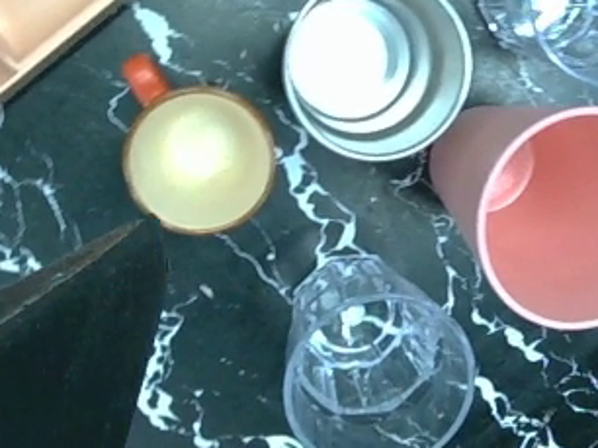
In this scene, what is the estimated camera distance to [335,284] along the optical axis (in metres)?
0.40

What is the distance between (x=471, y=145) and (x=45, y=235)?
215 millimetres

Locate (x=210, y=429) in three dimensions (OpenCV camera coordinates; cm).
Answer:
(-4.6, 10.9, 43.2)

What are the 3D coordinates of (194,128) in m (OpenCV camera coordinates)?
(-0.045, -0.042, 0.338)

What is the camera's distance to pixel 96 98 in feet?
1.25

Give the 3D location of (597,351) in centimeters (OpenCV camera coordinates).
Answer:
(17.5, 7.5, 44.1)

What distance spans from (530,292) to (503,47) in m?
0.15

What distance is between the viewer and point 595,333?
438mm

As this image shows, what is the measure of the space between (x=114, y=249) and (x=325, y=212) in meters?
0.28

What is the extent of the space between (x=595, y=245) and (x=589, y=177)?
34 millimetres

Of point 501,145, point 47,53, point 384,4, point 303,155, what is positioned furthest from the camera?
point 303,155

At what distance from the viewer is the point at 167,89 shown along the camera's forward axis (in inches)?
13.25

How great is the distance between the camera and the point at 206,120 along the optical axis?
33.7cm

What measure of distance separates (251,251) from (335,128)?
0.08 metres

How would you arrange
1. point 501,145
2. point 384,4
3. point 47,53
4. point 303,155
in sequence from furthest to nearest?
point 303,155, point 384,4, point 47,53, point 501,145

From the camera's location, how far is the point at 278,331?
0.42 m

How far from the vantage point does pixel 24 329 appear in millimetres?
102

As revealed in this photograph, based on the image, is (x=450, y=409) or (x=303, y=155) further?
(x=303, y=155)

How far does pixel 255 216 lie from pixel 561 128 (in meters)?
0.16

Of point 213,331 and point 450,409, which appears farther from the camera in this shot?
point 213,331

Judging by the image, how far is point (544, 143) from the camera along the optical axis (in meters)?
0.38

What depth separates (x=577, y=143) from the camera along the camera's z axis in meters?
0.34

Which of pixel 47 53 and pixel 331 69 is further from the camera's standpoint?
pixel 331 69
